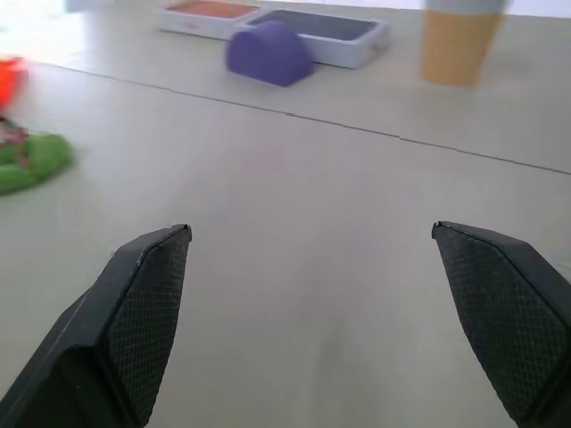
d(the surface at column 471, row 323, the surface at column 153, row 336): 7 cm
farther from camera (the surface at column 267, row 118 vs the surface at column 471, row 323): the surface at column 267, row 118
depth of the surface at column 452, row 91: 34 cm
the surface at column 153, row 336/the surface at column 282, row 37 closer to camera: the surface at column 153, row 336
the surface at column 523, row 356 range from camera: 6 cm
